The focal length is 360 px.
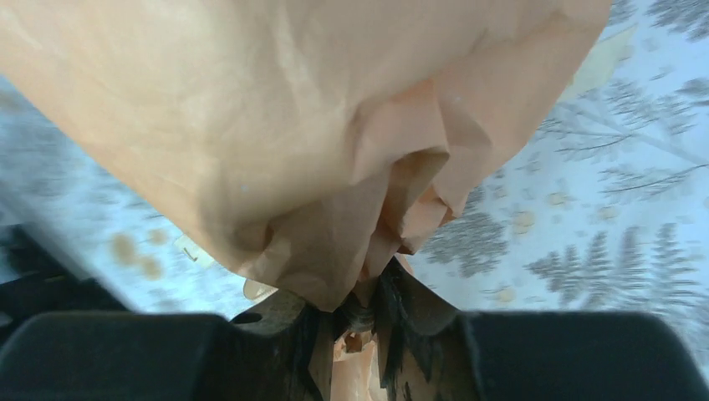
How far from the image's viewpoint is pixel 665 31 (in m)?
0.211

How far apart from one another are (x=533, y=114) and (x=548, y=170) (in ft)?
0.524

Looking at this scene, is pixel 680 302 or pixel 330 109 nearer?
pixel 330 109

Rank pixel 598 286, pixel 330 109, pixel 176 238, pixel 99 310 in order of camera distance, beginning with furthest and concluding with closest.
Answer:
pixel 99 310, pixel 176 238, pixel 598 286, pixel 330 109

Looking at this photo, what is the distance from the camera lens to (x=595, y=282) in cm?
24.8

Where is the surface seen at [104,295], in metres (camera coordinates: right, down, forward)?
(-0.293, 0.105, 0.413)

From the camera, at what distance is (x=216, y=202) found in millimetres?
82

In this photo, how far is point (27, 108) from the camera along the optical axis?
15.78 inches

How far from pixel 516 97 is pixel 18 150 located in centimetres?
54.4

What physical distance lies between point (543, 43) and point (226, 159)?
0.274 ft

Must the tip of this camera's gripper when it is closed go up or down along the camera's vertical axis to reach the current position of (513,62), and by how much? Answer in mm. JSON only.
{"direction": "up", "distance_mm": 56}

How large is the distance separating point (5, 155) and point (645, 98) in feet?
2.077

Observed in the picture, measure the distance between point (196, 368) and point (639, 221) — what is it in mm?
282

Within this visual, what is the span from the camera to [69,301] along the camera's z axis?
1.343 feet

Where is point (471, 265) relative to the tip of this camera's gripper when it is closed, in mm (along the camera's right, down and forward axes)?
(87, 28, 124)

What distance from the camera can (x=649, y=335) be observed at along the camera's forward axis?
32mm

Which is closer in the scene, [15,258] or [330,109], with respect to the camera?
[330,109]

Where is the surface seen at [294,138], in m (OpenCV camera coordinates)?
(-0.013, -0.014, 0.074)

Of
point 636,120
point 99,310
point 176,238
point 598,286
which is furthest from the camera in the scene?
point 99,310

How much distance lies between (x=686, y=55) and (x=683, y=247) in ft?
0.384

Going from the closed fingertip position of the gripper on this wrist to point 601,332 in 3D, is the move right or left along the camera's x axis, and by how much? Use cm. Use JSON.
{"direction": "right", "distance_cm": 2.3}

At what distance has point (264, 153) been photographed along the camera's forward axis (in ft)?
0.249

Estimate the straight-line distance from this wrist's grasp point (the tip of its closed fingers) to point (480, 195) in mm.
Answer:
145

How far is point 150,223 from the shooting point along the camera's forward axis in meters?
0.372

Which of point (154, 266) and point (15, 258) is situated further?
point (15, 258)

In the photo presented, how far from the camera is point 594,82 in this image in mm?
227

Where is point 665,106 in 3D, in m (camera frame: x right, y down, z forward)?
(0.187, -0.060, 0.217)
